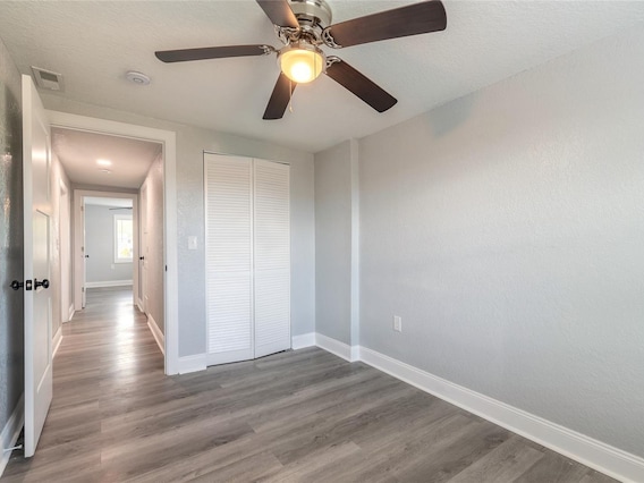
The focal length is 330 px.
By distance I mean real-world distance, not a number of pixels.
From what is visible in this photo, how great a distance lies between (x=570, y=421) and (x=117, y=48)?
3.22 m

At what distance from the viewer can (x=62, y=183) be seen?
14.3 ft

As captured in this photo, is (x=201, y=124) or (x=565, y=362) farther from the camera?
(x=201, y=124)

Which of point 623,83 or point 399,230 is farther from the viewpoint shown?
point 399,230

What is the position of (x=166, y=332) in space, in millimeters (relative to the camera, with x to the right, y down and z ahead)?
(-1380, 809, 2913)

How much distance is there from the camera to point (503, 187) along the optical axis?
2105 mm

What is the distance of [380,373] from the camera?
2918 mm

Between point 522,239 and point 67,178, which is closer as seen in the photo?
point 522,239

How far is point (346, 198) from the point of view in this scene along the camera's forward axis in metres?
3.30

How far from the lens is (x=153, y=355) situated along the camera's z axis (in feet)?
11.1

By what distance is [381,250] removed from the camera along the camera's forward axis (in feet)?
9.91

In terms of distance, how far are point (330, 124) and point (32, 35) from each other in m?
1.94

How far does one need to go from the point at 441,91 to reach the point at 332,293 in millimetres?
2142

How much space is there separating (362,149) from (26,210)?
2568 mm

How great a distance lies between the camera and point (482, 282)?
2225 mm

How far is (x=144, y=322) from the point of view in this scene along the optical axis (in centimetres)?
478

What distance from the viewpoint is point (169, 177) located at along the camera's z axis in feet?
9.51

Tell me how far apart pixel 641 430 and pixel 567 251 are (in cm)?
91

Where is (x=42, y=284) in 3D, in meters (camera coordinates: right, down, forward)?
(-1.60, 0.24, 1.89)

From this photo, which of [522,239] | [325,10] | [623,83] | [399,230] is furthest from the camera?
[399,230]

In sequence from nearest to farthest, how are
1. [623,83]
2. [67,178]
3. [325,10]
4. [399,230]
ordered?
[325,10]
[623,83]
[399,230]
[67,178]

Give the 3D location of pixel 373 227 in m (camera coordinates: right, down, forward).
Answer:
(0.49, -0.13, 3.10)

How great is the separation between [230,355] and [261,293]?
0.66 metres
